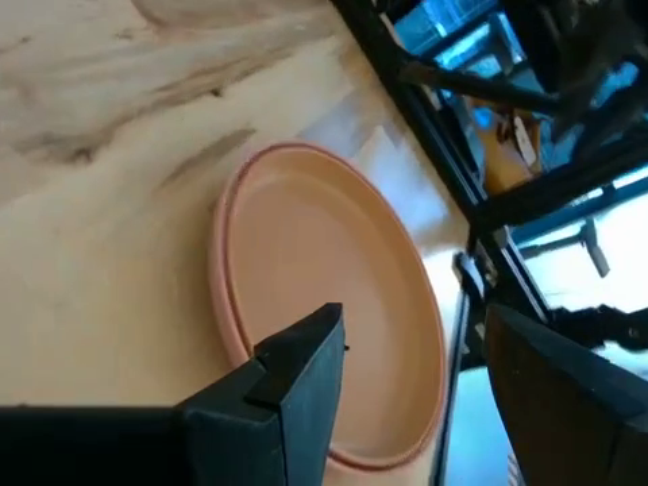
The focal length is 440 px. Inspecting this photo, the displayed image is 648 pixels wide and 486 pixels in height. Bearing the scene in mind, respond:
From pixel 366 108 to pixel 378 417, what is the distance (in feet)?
1.02

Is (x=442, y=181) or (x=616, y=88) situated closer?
(x=616, y=88)

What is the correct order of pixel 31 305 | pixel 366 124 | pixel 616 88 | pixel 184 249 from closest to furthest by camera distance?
pixel 31 305
pixel 184 249
pixel 616 88
pixel 366 124

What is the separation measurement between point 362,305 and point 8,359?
20.7 cm

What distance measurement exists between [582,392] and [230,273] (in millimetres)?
157

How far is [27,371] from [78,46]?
14.9 cm

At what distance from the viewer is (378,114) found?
0.47m

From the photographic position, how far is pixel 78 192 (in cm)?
18.5

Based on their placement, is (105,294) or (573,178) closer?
(105,294)

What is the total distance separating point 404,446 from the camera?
9.65 inches

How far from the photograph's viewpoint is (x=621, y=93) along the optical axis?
0.900 feet

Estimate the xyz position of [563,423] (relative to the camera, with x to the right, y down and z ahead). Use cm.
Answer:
(3.7, 2.8, 6.3)

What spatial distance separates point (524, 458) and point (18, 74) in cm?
22.0

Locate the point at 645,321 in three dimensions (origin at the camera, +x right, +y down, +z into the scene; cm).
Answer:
(44.7, 10.9, 56.5)

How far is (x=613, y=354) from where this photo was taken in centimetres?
59.4

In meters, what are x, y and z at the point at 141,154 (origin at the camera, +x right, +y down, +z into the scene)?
(-0.086, -0.042, 0.215)

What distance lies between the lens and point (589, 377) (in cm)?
6.3

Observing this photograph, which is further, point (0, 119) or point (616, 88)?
point (616, 88)

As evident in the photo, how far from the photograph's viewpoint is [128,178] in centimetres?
20.5

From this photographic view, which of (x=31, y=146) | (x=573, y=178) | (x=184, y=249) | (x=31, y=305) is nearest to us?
(x=31, y=305)

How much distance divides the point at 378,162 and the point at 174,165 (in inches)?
9.42

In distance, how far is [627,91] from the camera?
0.27 meters

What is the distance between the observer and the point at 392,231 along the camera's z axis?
0.34 metres
